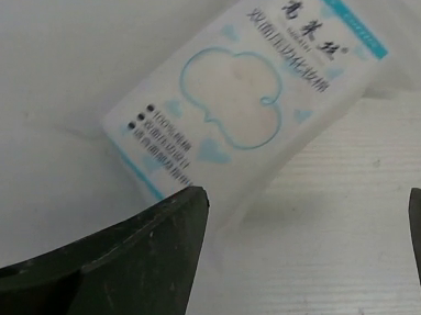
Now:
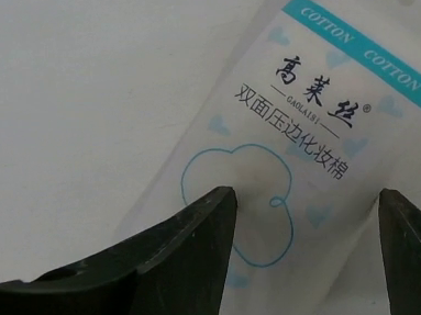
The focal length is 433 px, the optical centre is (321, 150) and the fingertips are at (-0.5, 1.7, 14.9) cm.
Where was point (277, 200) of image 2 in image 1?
[267, 100]
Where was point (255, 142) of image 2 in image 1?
[257, 52]
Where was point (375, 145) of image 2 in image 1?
[348, 75]
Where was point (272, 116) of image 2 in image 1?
[273, 38]
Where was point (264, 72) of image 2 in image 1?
[273, 5]
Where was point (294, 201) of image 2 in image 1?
[283, 102]
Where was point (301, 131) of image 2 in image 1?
[295, 54]
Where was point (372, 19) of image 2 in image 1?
out of view
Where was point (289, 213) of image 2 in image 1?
[278, 110]
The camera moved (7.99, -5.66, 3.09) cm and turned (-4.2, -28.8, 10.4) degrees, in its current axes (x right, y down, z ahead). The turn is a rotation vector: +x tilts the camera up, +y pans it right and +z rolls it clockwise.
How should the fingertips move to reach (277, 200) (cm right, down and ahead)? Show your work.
Match in image 1: (267, 100)
Lens distortion: small
Corrected for the turn = (267, 100) rotated by (4.2, 28.8, -10.4) degrees = (480, 53)
Disparity in x = 480 - 277 = 203 px
Pixels from centre = 480 - 321 = 159 px
Depth = (focal length · move right - pixels from centre · move ahead) / disparity = (433 · 7.99 - 159 · 3.09) / 203 = (3459.67 - 491.31) / 203 = 2968.36 / 203 = 14.6 cm
Right of the camera = (x - centre x) · depth / focal length = (277 - 321) · 14.6 / 433 = -1.5 cm
Down from the camera = (y - centre y) · depth / focal length = (200 - 150) · 14.6 / 433 = 1.7 cm
Offset = (right, down, depth) - fingertips = (-1.5, 1.7, 14.6) - (-0.5, 1.7, 14.9) = (-1.0, 0.0, -0.3) cm
Would closing now pinch that exact spot? yes
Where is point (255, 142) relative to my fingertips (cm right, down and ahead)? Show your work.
Match in image 1: (257, 52)
Lens distortion: small
Corrected for the turn = (257, 52) rotated by (4.2, 28.8, -10.4) degrees = (460, 6)
Disparity in x = 460 - 255 = 205 px
Pixels from centre = 460 - 321 = 139 px
Depth = (focal length · move right - pixels from centre · move ahead) / disparity = (433 · 7.99 - 139 · 3.09) / 205 = (3459.67 - 429.51) / 205 = 3030.16 / 205 = 14.8 cm
Right of the camera = (x - centre x) · depth / focal length = (255 - 321) · 14.8 / 433 = -2.3 cm
Down from the camera = (y - centre y) · depth / focal length = (142 - 150) · 14.8 / 433 = -0.3 cm
Offset = (right, down, depth) - fingertips = (-2.3, -0.3, 14.8) - (-0.5, 1.7, 14.9) = (-1.8, -2.0, -0.1) cm
Would closing now pinch that exact spot? maybe
